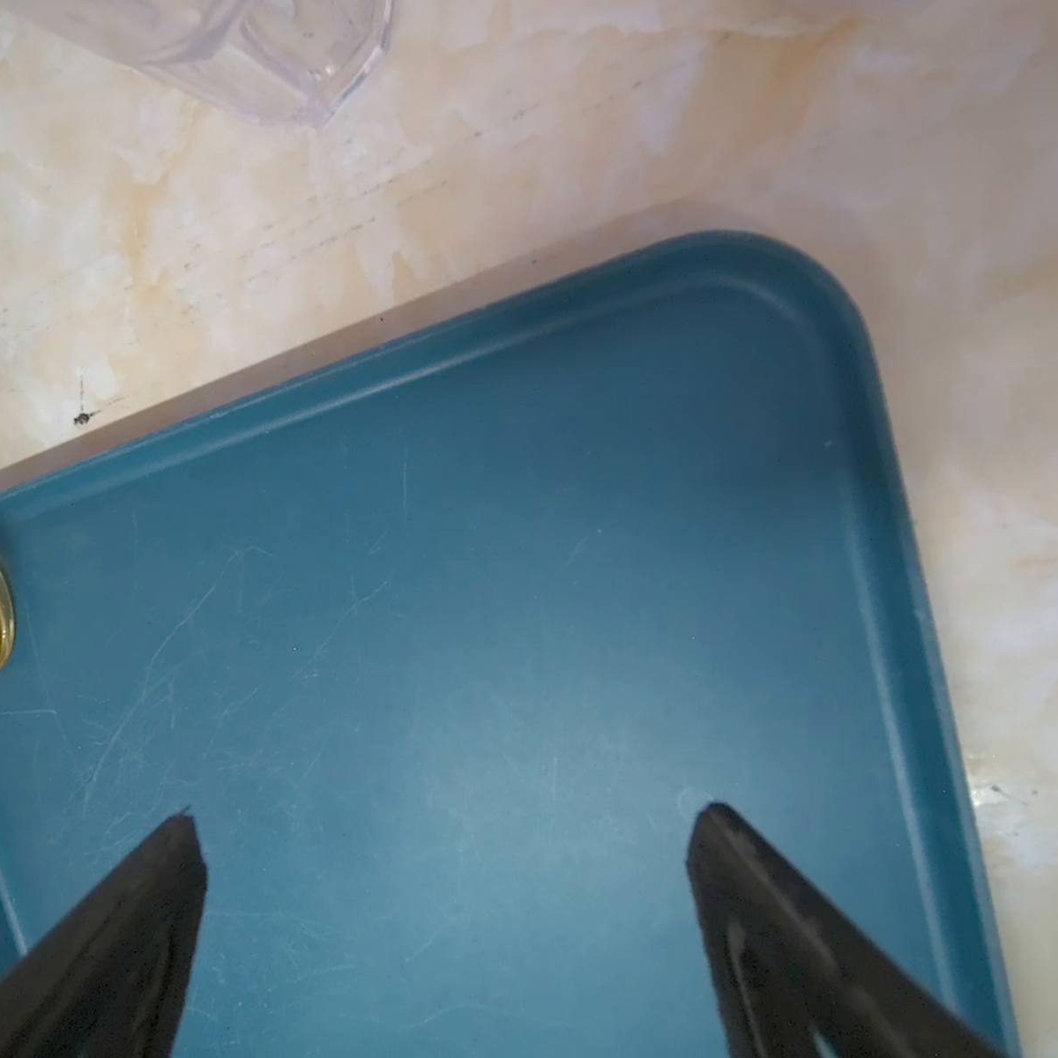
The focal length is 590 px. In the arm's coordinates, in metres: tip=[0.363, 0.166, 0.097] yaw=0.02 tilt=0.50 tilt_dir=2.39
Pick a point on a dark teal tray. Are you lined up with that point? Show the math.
Dark teal tray: at (496, 597)
Where the gripper would land: (558, 663)
Offset right in the picture: about -0.019 m
Offset up in the picture: about 0.016 m
Picture right, in the arm's axes = (cos(yaw), sin(yaw)) = (cos(0.02), sin(0.02)) = (1.000, 0.020)
Picture up, in the arm's axes = (-sin(yaw), cos(yaw)) = (-0.020, 1.000)
Move = offset right * picture right + offset up * picture up = -0.019 * (1.000, 0.020) + 0.016 * (-0.020, 1.000) = (-0.019, 0.016) m
Goal = tip + move = (0.363, 0.166) + (-0.019, 0.016) = (0.344, 0.182) m
Length of the move = sqrt((-0.019)^2 + 0.016^2) = 0.025 m
Lined up (within 0.02 m)? 0.025 >= 0.02, so no
